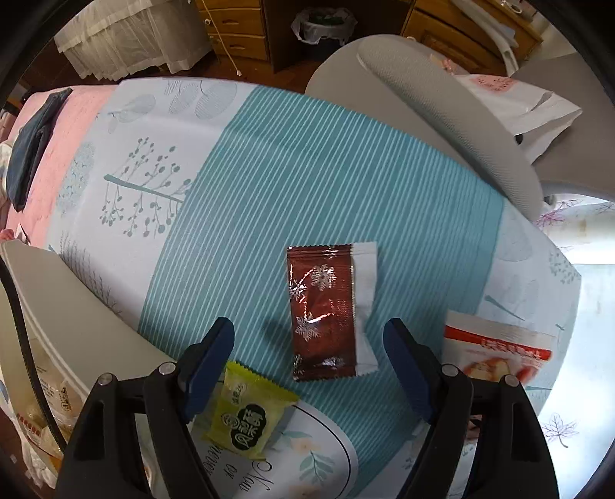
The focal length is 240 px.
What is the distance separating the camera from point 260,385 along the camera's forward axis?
0.432 feet

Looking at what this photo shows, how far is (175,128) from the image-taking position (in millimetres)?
151

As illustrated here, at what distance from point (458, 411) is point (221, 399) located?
5.23 inches

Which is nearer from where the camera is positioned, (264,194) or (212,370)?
(212,370)

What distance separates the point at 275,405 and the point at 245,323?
5.5 centimetres

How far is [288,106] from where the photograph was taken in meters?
0.151

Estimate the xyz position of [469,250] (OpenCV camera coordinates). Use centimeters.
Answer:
(12.1, -0.7, 14.6)

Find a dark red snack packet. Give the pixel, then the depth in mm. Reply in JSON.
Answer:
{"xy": [323, 311], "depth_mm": 130}

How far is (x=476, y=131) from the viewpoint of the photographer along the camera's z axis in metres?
0.129

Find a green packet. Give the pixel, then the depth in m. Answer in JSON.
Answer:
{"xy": [246, 418], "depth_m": 0.123}

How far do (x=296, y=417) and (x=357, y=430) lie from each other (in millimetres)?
48

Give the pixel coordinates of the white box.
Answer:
(77, 315)

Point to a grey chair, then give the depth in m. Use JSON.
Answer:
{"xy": [442, 127], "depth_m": 0.139}

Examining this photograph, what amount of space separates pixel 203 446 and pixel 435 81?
343 millimetres

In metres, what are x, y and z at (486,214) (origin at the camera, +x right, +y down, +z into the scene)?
(0.145, -0.037, 0.147)

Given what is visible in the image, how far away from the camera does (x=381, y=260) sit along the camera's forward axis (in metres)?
0.145

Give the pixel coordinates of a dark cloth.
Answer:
(31,150)

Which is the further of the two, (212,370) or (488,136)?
(488,136)

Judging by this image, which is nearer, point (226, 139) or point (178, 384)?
point (178, 384)

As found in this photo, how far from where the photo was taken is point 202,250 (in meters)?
0.146

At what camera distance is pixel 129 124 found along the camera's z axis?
15.2 centimetres

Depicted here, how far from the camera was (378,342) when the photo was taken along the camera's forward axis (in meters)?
0.143

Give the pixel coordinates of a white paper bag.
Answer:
(515,104)
